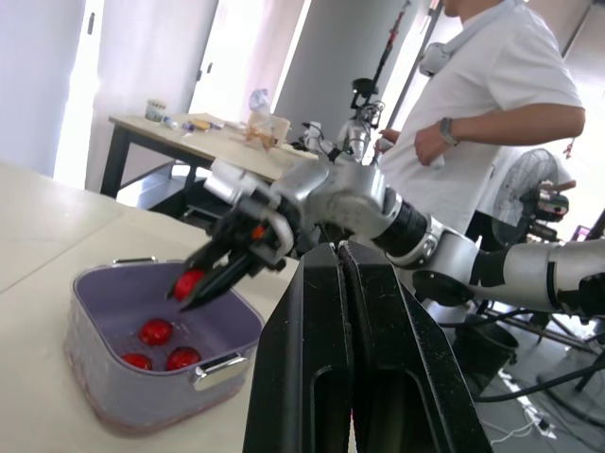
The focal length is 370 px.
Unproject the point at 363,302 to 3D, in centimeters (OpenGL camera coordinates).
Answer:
(1.1, -1.4, -6.7)

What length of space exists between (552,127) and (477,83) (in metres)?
0.20

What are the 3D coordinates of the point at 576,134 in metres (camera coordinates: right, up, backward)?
(0.568, 0.190, -0.764)

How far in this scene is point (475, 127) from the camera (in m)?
0.81

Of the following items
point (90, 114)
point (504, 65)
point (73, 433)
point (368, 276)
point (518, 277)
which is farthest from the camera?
point (90, 114)

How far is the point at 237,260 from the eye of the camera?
31.8 cm

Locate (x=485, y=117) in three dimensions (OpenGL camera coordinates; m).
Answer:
(0.400, 0.238, -0.811)

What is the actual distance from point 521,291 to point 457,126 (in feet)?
1.91

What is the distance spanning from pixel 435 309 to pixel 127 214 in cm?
52.0

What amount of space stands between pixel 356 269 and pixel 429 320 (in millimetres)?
16

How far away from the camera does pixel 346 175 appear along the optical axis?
360 mm

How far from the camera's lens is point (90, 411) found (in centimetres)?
29.1

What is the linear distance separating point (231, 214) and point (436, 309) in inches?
11.42

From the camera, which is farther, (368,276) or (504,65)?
(504,65)

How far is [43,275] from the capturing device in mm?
419

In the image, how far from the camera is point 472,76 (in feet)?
2.83

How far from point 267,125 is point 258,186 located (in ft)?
4.57

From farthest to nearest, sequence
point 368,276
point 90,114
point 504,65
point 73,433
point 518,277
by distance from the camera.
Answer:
point 90,114, point 504,65, point 518,277, point 73,433, point 368,276

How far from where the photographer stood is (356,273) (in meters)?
0.07

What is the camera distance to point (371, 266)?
0.07m

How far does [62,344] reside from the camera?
0.34 m

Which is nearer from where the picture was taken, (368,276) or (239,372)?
(368,276)

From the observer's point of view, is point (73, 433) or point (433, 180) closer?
point (73, 433)
